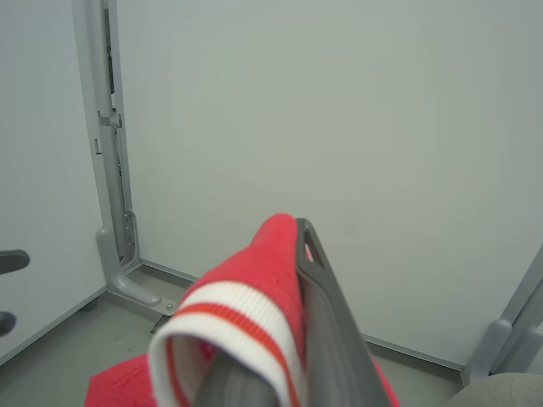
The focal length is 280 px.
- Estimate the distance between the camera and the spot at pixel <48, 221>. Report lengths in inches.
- ~22.1in
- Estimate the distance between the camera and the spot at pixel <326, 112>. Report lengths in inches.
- ~21.2in
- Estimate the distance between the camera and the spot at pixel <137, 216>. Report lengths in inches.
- ~32.0in
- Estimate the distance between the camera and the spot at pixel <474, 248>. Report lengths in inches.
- ~20.8in
